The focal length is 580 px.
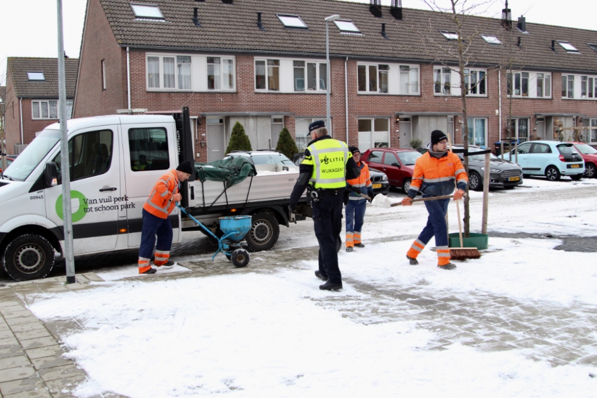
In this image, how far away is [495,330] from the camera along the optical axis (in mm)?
5418

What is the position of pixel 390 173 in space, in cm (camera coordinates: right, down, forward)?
(318, -87, 2027)

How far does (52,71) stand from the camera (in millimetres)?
47500

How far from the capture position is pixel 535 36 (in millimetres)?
38438

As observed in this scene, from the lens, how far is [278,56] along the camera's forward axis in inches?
1114

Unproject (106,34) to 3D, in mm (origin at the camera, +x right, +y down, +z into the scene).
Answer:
(-8803, -7557, 26750)

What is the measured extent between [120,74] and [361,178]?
1806cm

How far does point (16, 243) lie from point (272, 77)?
21.4 metres

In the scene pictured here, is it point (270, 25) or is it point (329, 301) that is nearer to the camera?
point (329, 301)

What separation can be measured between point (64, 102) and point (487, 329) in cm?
562

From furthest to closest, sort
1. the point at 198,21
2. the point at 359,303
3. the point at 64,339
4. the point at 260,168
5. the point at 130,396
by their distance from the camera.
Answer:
the point at 198,21
the point at 260,168
the point at 359,303
the point at 64,339
the point at 130,396

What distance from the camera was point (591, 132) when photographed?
3862cm

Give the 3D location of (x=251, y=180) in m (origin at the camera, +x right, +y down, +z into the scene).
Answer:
(-0.81, -0.32, 10.13)

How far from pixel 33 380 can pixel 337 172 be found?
393 centimetres

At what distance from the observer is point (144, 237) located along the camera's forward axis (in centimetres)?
851

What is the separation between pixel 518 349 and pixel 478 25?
116 ft

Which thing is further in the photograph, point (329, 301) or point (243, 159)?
point (243, 159)

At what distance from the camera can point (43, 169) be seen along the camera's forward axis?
27.4ft

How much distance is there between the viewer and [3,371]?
184 inches

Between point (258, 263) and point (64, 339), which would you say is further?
point (258, 263)

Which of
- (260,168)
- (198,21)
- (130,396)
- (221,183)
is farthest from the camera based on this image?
(198,21)

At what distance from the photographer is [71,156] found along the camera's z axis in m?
8.63

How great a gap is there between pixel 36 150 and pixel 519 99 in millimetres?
32391
